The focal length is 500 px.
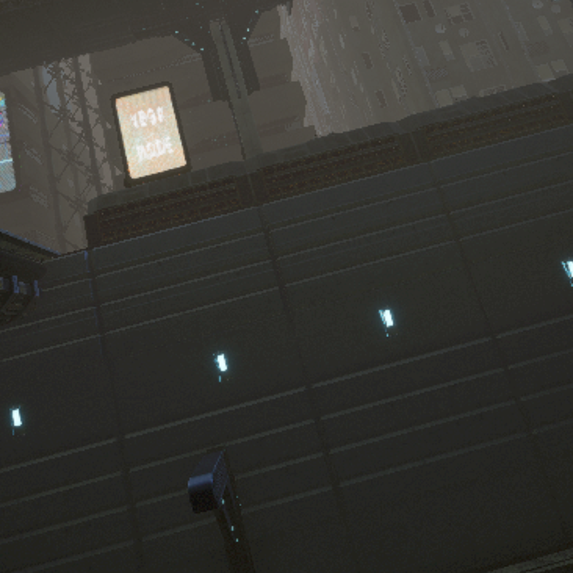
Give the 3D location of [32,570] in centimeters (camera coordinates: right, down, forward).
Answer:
(-743, 803, 1563)

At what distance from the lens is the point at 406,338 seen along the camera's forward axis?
54.8ft

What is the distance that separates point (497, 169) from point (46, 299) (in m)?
15.8

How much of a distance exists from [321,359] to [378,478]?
3653mm

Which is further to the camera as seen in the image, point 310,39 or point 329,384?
point 310,39

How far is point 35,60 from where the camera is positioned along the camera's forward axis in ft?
72.7

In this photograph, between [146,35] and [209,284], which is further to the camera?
[146,35]

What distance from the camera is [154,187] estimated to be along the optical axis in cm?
1760

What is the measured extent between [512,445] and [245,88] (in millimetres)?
16012

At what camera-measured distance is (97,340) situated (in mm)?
16215

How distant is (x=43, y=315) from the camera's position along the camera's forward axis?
16.3 m

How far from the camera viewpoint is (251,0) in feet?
70.3

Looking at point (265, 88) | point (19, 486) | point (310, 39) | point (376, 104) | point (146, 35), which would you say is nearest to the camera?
point (19, 486)

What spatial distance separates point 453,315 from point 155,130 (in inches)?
781

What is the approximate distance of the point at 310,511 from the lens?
16.0 metres

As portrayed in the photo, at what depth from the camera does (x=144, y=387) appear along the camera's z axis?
1635cm

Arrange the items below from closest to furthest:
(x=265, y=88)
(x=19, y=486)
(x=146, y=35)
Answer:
(x=19, y=486) < (x=146, y=35) < (x=265, y=88)

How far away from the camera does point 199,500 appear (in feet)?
40.6

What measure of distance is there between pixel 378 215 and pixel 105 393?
10524 millimetres

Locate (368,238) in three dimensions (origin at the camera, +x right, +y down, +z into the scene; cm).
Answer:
(267, -170, 1677)

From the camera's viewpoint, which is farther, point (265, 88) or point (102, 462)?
point (265, 88)

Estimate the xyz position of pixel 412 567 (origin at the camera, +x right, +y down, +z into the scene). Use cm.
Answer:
(348, 774, 1612)

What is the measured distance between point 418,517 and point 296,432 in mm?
4176
